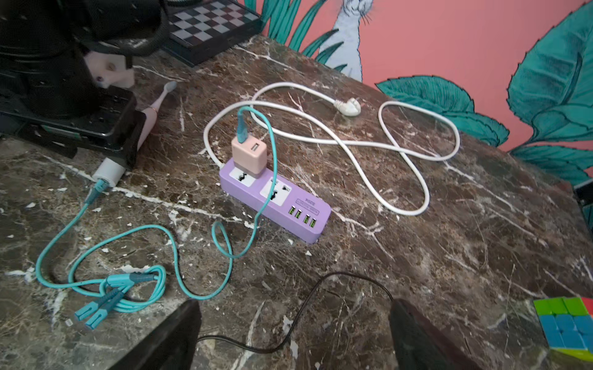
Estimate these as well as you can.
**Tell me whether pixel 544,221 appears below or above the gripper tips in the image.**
above

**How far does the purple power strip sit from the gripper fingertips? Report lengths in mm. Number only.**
182

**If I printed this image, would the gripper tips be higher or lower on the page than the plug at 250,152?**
lower

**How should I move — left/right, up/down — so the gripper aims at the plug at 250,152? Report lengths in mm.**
left: 55; up: 14

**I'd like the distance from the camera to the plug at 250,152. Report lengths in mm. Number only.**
251

